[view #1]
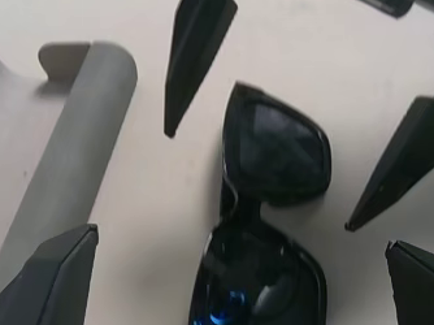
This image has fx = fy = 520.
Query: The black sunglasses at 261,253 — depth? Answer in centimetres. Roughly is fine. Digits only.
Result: 22
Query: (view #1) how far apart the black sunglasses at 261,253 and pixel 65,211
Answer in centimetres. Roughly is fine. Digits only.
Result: 9
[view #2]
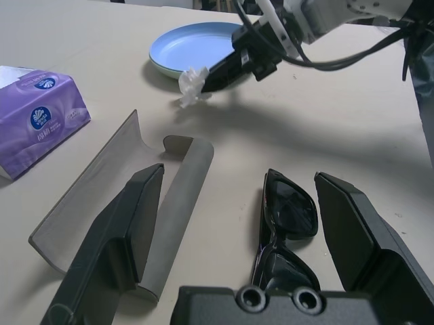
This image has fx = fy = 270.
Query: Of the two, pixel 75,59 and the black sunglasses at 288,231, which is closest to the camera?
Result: black sunglasses at 288,231
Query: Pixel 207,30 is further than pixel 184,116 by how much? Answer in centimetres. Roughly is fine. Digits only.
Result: 16
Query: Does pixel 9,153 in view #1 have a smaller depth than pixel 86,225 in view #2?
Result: Nope
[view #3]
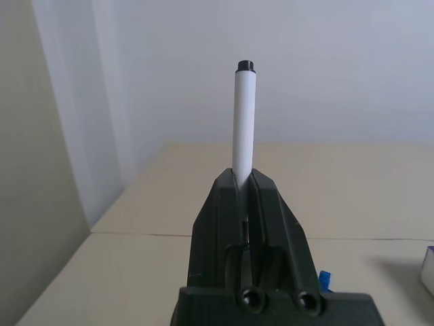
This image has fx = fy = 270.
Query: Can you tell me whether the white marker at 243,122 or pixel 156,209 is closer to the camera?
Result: white marker at 243,122
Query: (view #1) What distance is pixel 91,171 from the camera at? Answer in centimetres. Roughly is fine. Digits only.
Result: 26
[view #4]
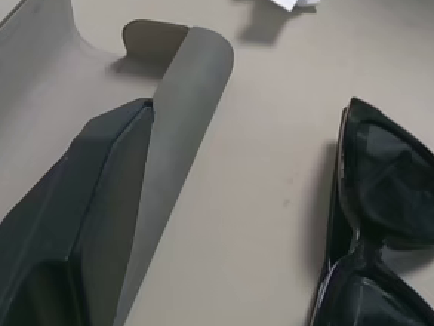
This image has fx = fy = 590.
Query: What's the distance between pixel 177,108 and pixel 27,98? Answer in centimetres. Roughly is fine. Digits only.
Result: 8
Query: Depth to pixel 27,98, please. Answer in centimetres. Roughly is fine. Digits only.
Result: 28
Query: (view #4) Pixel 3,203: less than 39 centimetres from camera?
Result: Yep
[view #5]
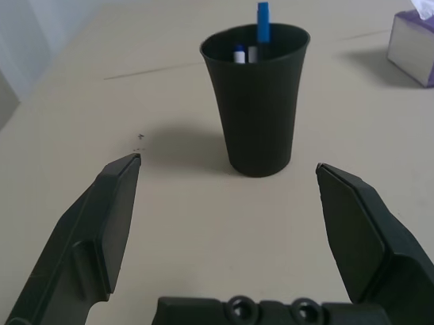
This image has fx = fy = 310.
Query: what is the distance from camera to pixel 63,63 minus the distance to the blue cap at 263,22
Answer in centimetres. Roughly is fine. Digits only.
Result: 39
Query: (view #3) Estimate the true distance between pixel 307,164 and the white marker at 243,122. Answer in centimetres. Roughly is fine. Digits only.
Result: 73
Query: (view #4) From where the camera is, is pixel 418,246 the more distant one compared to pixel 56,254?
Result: Yep
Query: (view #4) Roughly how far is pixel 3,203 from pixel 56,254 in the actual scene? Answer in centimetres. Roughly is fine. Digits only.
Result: 19
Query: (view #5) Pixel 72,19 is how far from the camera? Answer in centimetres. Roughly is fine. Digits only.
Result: 98
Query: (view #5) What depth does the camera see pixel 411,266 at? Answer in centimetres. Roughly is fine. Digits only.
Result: 8
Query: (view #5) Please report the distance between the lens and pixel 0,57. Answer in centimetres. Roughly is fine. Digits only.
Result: 82
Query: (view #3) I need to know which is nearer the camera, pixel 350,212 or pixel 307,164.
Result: pixel 350,212
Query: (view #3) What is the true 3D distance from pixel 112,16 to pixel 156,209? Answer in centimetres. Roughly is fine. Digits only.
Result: 73
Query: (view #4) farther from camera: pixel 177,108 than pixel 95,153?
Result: Yep
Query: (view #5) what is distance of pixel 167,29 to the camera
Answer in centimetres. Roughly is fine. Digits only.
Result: 70
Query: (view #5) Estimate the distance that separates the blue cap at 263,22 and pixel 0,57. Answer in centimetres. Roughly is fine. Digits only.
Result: 87
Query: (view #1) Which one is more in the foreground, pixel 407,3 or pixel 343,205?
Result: pixel 407,3
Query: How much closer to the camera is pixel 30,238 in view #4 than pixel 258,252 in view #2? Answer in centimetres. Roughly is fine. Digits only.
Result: 13
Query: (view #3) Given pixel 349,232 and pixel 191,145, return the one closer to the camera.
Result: pixel 349,232
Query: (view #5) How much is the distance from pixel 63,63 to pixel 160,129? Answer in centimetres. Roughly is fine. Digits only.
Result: 39
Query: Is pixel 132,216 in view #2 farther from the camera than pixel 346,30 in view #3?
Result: Nope
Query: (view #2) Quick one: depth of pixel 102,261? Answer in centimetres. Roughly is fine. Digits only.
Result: 7
